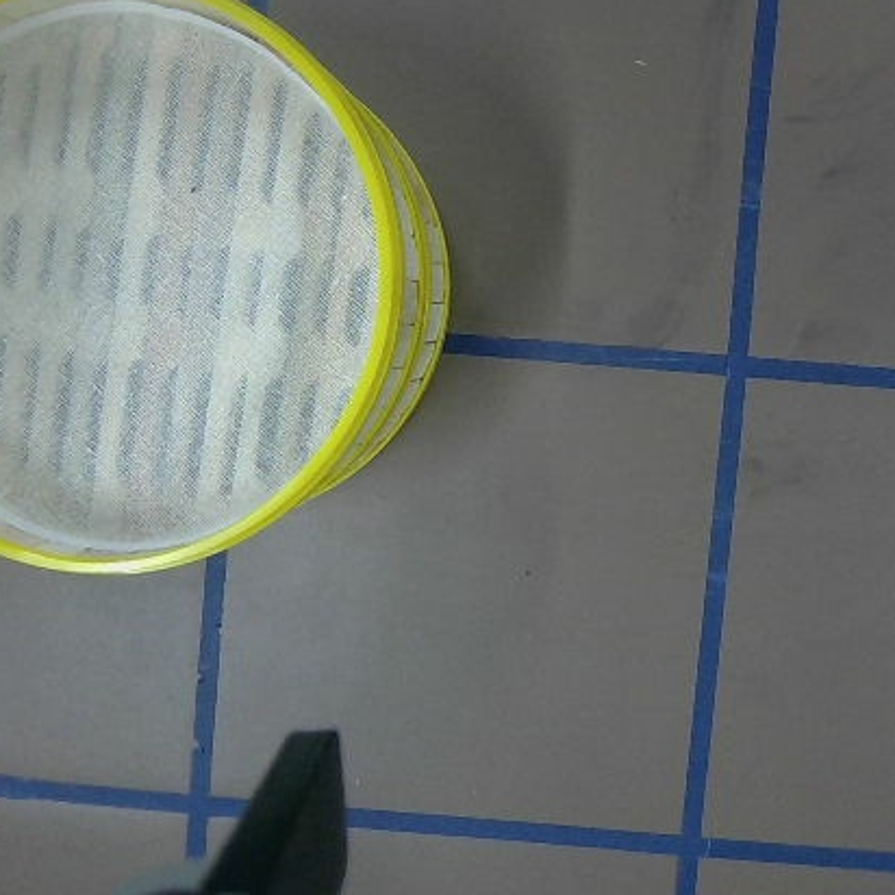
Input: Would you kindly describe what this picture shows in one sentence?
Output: A round, yellow-rimmed container with a pale, cloth-like face sits on a grey surface marked with a grid of blue lines, with a dark gripper finger at the bottom edge.
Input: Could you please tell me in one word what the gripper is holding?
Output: Nothing
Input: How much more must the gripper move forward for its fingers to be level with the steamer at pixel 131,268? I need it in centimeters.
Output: 24.7 centimeters
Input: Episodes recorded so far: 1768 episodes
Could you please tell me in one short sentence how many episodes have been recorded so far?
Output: So far, 1768 episodes have been recorded.
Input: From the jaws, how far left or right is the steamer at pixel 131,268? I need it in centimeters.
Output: left by 18.6 centimeters
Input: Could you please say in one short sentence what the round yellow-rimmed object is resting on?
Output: It is resting on a grey surface marked with blue lines.
